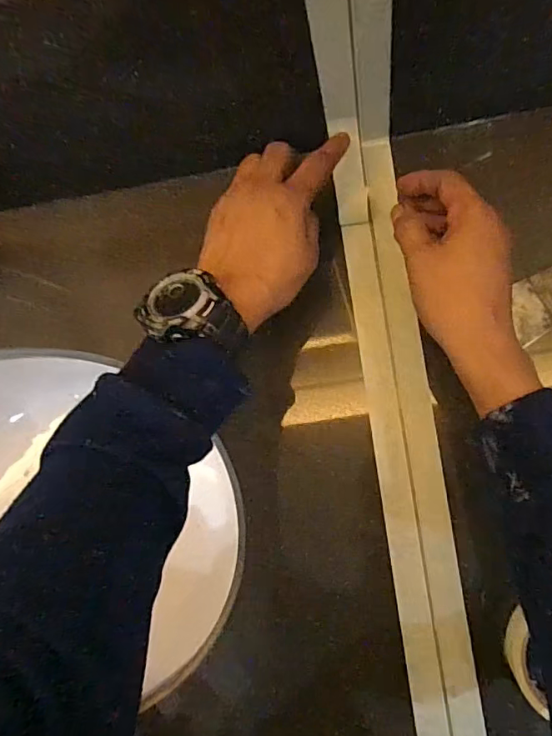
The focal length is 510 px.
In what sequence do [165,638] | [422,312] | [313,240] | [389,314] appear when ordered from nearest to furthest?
[422,312] < [313,240] < [389,314] < [165,638]

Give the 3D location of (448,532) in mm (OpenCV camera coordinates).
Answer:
(138, 130, 391)

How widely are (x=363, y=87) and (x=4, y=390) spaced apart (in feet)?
1.79

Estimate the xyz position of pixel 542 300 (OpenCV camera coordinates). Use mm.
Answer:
(218, -55, 394)

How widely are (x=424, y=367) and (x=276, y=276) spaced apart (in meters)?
0.15

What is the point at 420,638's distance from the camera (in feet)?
1.27

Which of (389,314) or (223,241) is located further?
(389,314)

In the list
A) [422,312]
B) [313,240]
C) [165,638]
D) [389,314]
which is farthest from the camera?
[165,638]

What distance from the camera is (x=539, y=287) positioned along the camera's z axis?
39.6 cm

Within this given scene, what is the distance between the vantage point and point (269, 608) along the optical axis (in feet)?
1.38

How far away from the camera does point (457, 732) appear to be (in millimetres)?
373

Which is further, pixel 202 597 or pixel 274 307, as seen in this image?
pixel 202 597

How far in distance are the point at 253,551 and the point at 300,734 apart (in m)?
0.14

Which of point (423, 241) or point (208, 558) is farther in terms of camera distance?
point (208, 558)

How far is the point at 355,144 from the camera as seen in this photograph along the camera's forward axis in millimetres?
419

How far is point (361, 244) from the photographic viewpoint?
0.43m

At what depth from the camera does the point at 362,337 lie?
16.66 inches

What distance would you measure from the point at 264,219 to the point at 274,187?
2.7cm

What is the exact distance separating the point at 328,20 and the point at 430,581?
0.40 meters

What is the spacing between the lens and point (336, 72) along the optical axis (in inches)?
13.92

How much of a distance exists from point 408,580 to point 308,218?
291 millimetres

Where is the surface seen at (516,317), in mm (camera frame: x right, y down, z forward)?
(199, -41, 399)

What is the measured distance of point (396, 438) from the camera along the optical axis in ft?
1.34
